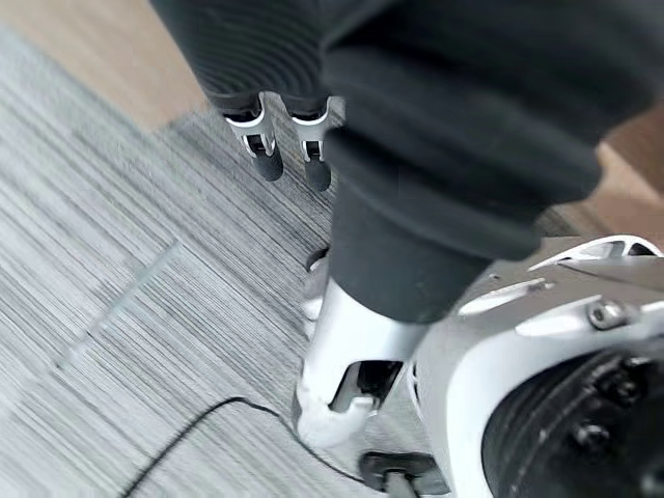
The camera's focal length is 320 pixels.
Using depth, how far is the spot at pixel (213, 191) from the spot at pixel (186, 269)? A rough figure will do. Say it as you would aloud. Fifteen centimetres
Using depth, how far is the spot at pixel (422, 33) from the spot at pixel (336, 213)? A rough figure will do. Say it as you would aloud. Three centimetres
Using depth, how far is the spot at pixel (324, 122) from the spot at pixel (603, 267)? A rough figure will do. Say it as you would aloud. Fourteen centimetres
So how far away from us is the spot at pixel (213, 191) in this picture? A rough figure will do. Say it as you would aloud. Fifty-nine centimetres
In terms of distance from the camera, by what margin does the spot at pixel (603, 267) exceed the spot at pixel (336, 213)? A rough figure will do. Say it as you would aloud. Eight centimetres
